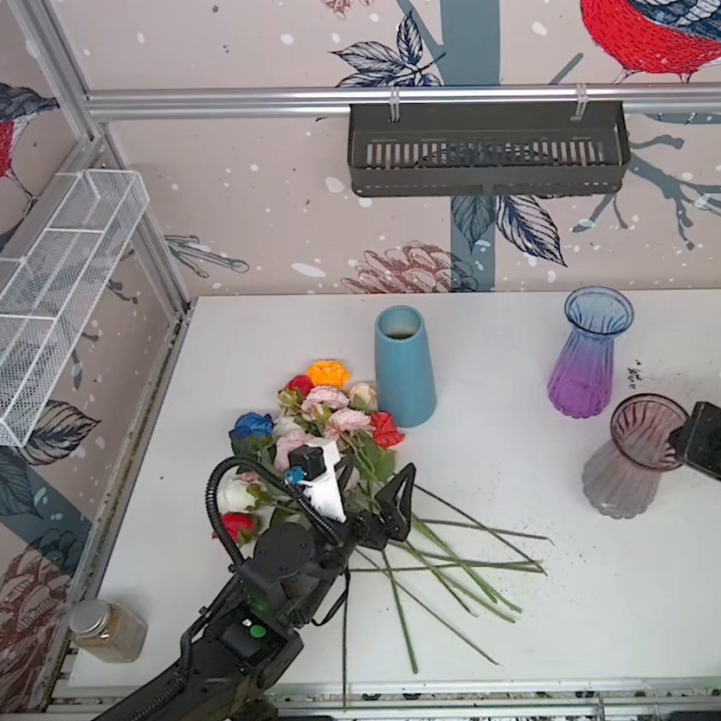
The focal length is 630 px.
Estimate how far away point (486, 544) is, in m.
0.92
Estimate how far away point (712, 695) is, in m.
0.81
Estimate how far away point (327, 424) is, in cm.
96.5
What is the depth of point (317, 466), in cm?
67.3
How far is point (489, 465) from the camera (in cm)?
100.0
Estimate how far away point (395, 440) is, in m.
0.99
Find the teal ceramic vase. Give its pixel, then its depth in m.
(408, 376), 0.933 m
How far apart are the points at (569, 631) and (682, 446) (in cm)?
35.5
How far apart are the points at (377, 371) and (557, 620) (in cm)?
44.1
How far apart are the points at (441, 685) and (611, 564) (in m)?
0.28
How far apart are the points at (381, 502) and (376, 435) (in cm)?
29.6
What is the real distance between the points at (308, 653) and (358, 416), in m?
0.33
